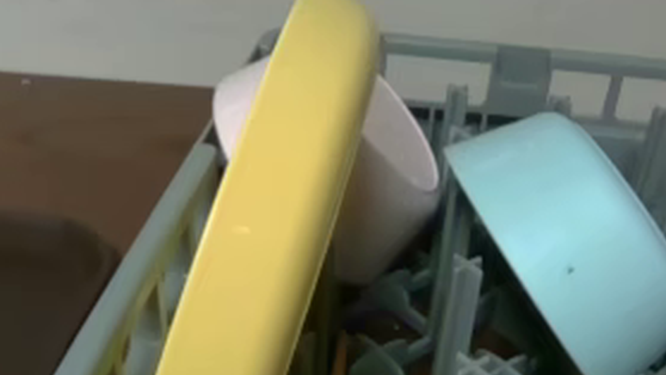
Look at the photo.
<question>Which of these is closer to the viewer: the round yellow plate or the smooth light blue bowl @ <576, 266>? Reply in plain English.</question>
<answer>Weighing the round yellow plate against the smooth light blue bowl @ <576, 266> for camera distance, the nearer is the round yellow plate.</answer>
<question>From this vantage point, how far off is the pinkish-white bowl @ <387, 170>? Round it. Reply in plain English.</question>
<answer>Looking through the camera, the pinkish-white bowl @ <387, 170> is about 33 cm away.</answer>
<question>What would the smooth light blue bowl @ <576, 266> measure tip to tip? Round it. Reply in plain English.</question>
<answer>Tip to tip, the smooth light blue bowl @ <576, 266> measures about 10 cm.</answer>
